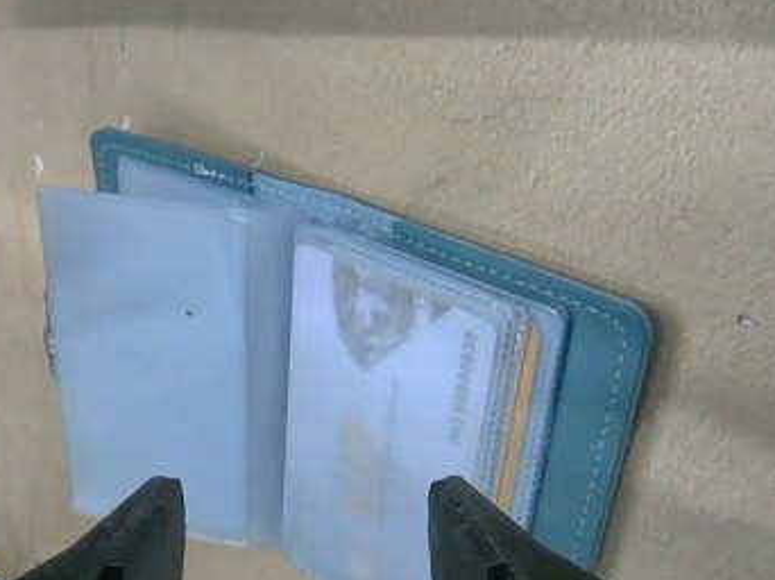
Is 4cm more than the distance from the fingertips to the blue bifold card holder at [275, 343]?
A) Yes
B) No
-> B) No
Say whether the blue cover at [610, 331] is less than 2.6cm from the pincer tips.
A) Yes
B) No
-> B) No
